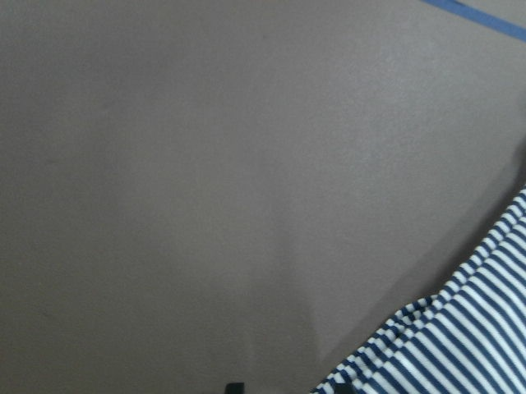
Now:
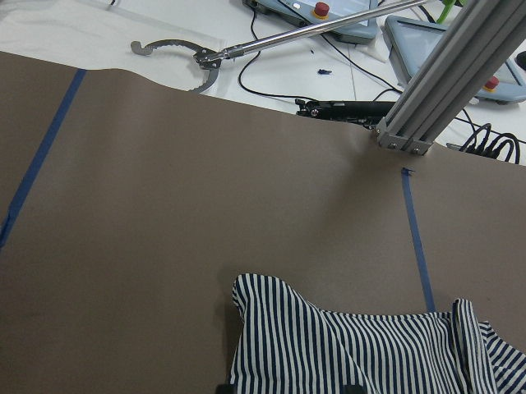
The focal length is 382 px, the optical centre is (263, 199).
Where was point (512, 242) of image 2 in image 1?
out of view
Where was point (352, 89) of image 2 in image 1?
out of view
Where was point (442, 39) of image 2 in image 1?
out of view
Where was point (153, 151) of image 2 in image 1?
out of view
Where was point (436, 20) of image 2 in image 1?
out of view
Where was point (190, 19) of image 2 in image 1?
out of view
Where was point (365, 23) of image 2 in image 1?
out of view
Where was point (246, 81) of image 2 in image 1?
out of view
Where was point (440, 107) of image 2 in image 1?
out of view
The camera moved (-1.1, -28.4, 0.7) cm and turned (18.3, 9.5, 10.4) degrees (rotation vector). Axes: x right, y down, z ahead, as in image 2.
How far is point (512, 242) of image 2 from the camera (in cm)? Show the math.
Same point in image 1: out of view, so can't triangulate
Estimated depth: about 46.1 cm
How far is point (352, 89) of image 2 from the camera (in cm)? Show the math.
Same point in image 1: out of view, so can't triangulate
Estimated depth: about 73.0 cm
